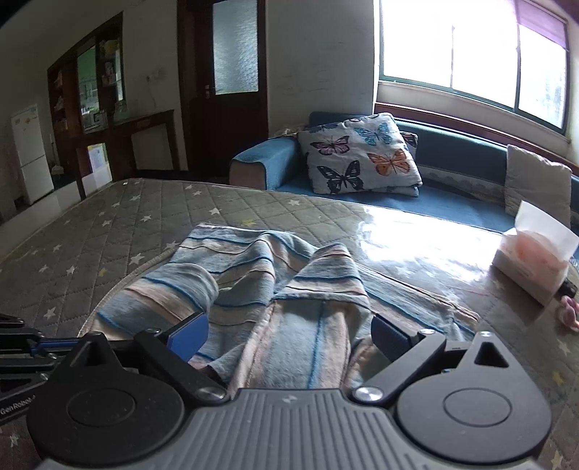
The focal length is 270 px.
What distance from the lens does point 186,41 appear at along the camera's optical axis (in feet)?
5.619

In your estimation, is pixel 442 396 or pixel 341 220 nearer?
pixel 442 396

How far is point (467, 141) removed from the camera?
1.321 m

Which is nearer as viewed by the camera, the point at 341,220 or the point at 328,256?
the point at 328,256

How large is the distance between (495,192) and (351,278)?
1.746 m

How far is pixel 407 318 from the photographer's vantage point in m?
0.257

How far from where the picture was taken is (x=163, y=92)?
1.992 m

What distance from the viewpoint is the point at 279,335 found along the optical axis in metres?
0.193

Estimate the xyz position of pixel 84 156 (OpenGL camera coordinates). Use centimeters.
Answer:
(-315.1, 144.7, -306.1)

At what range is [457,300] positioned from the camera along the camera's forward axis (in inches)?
11.01

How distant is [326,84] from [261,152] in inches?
32.54

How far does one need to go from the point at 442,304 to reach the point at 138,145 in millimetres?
3029

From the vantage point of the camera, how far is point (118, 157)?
2483 millimetres

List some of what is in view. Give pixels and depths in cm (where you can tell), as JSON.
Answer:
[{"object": "butterfly-print cushion", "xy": [362, 159], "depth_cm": 132.5}, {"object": "pink pack", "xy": [532, 264]}, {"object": "grey quilted star-print table cover", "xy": [144, 217], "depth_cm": 46.6}]

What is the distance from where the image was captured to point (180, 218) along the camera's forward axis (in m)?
0.459

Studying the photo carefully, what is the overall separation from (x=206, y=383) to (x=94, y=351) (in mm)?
45

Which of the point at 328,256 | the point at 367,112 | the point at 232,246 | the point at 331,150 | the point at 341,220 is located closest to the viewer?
the point at 328,256

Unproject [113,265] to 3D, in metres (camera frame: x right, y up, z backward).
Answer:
(-0.263, -0.022, -0.340)
